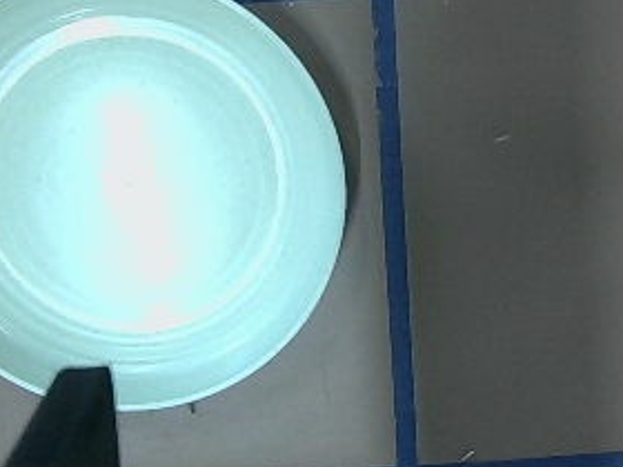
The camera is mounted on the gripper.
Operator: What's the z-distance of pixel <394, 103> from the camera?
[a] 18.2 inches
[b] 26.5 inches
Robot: a
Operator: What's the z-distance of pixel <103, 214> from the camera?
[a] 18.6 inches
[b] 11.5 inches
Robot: a
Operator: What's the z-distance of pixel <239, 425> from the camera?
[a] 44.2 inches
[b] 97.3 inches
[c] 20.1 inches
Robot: c
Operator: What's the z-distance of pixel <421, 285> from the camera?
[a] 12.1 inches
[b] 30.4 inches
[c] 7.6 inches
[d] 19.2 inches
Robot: d
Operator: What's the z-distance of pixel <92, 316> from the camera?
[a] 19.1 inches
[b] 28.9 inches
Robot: a
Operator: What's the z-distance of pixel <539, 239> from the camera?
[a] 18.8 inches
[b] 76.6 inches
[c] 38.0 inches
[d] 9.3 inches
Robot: a
